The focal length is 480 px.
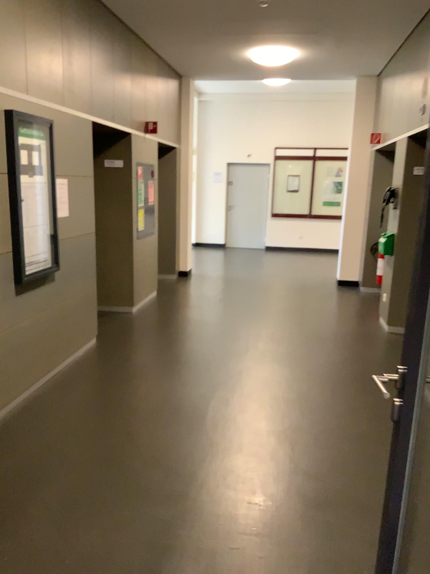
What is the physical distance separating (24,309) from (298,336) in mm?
2680

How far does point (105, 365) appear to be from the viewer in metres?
4.16

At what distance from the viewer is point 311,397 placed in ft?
11.9

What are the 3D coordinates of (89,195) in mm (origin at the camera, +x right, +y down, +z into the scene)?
(-1155, -793, 4469)

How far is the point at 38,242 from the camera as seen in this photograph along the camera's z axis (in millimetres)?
3459

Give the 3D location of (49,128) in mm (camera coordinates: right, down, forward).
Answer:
(-1198, -1109, 3500)

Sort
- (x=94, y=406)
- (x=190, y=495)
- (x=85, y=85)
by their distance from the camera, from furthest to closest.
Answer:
(x=85, y=85), (x=94, y=406), (x=190, y=495)

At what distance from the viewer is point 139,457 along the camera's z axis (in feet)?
9.12

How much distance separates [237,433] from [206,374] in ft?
3.15

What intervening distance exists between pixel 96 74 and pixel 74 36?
450 millimetres

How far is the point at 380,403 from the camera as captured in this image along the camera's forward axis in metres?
3.57

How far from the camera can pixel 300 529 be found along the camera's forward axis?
2.25m

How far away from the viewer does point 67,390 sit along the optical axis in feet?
12.0

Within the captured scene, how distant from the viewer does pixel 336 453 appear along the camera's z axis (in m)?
2.90

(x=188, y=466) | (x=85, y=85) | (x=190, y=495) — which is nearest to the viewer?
(x=190, y=495)

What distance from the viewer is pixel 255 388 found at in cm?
376

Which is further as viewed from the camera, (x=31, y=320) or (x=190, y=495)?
(x=31, y=320)

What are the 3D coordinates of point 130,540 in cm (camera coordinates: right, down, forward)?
(-37, 115, 213)

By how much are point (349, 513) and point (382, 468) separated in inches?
20.9

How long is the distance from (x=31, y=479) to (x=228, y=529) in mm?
1080

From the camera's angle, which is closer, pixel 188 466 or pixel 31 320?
pixel 188 466

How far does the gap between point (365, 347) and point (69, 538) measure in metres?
3.30

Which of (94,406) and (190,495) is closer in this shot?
(190,495)
